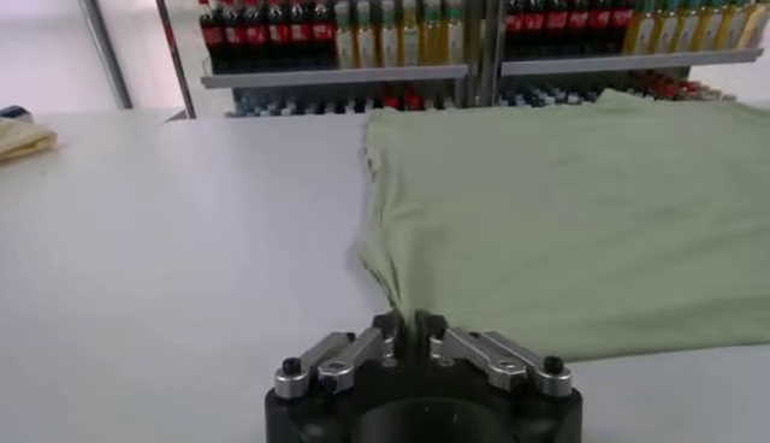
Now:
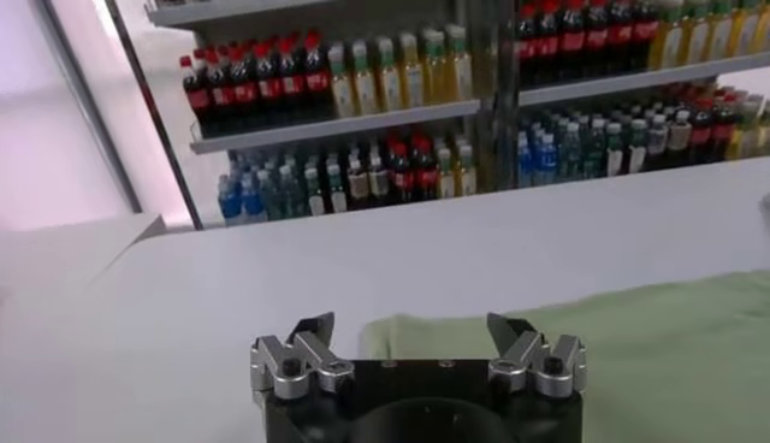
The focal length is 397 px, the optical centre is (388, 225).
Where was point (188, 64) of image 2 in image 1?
[205, 2]
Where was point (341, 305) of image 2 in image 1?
[324, 157]
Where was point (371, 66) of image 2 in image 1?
[372, 23]
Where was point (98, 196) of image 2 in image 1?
[104, 127]
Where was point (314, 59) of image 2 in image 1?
[322, 10]
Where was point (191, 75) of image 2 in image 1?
[208, 13]
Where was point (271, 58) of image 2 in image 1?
[282, 5]
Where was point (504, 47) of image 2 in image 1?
[493, 19]
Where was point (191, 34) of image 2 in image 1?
out of view
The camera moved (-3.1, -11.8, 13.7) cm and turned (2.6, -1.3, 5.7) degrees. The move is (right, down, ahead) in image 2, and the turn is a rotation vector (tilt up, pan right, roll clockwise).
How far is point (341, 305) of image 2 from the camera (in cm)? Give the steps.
In image 1: (324, 157)
Lens distortion: small
Without the rotation = (324, 157) rotated by (-2.6, 1.3, -5.7) degrees = (328, 182)
Shift in y = 182 - 305 = -123 px
Pixels from centre = 182 - 225 = -43 px
Depth = (focal length * move down - pixels from centre * move ahead) / shift = (397 * (-11.8) - (-43) * 13.7) / (-123) = (-4684.6 - (-589.1)) / (-123) = -4095.5 / (-123) = 33.3 cm
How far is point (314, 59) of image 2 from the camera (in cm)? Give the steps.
In image 1: (322, 10)
Lens distortion: small
Without the rotation = (322, 10) rotated by (-2.6, 1.3, -5.7) degrees = (313, 40)
Shift in y = 40 - 59 = -19 px
Pixels from centre = 40 - 225 = -185 px
Depth = (focal length * move down - pixels from centre * move ahead) / shift = (397 * (-11.8) - (-185) * 13.7) / (-19) = (-4684.6 - (-2534.5)) / (-19) = -2150.1 / (-19) = 113.2 cm
